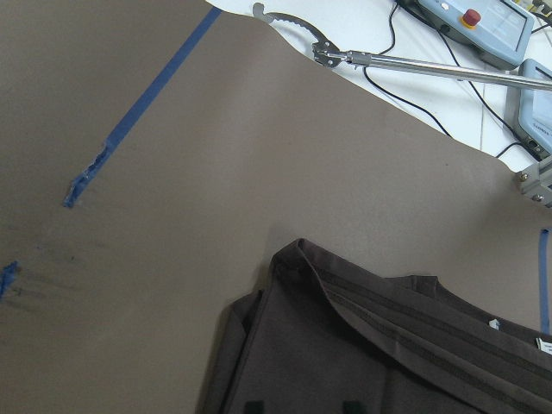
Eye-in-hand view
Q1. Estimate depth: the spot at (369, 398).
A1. The camera is 0.274 meters from the spot at (369, 398).

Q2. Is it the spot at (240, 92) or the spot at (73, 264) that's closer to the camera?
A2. The spot at (73, 264) is nearer the lens.

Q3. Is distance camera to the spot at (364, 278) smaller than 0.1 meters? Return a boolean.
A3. False

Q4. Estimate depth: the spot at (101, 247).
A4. Looks like 0.261 meters.

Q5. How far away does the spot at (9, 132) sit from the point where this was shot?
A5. It's roughly 0.274 meters from the lens.

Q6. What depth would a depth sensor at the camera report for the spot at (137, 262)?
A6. It's about 0.264 meters away.

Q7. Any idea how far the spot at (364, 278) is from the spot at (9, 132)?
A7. It comes to 0.278 meters.

